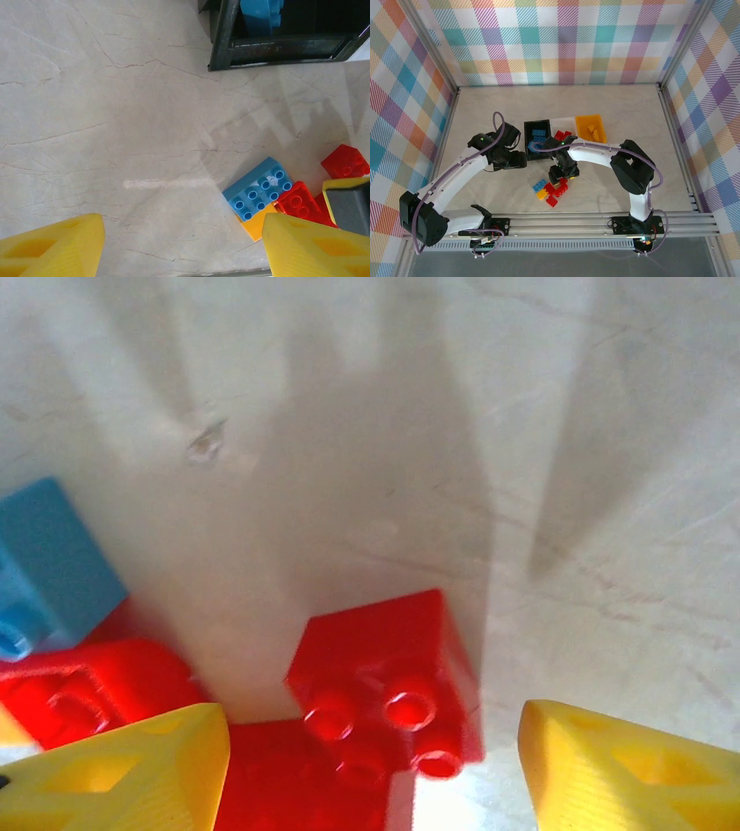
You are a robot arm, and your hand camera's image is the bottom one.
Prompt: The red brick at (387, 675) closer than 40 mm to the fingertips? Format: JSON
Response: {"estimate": true}

